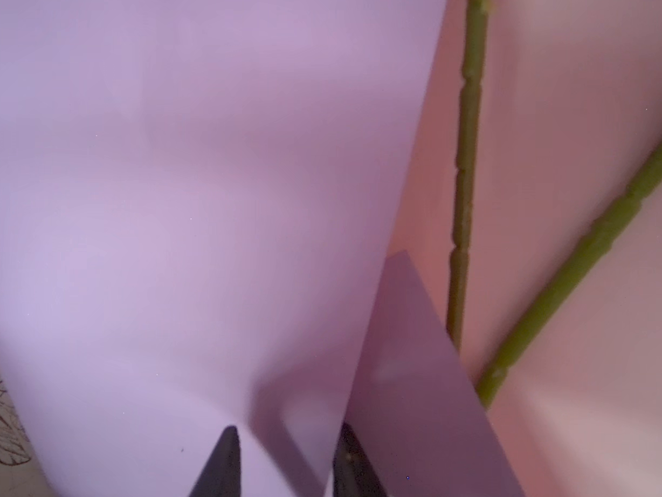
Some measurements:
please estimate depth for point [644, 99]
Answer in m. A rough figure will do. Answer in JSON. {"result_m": 0.09}
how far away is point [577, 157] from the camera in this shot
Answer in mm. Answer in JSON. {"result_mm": 98}
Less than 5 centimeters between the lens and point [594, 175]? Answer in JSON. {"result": false}
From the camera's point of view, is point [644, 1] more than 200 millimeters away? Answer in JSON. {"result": false}
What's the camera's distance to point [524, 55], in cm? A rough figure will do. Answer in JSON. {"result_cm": 9}
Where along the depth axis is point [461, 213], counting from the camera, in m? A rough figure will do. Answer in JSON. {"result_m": 0.10}
